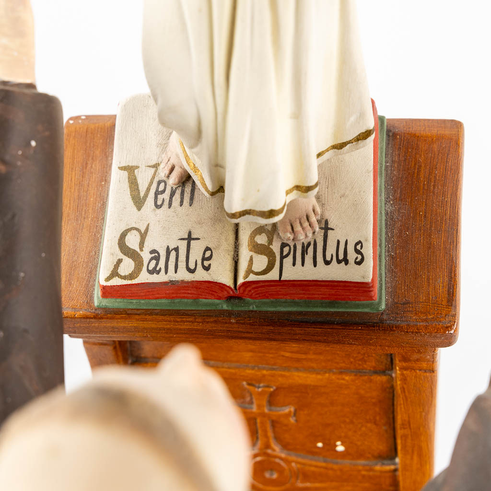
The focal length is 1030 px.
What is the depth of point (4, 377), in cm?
28.3
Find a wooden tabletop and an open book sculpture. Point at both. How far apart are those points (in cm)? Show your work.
Wooden tabletop: pixel (406, 251), depth ≈ 41.4 cm
Open book sculpture: pixel (227, 251), depth ≈ 40.4 cm
Gap in the image plane ≈ 7.2 cm
Depth gap = 41.4 - 40.4 = 1.0 cm
Total distance = √(gap in the image plane² + depth gap²) = √(7.2² + 1.0²) = 7.3 cm
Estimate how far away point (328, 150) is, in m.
0.365
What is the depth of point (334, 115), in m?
0.358
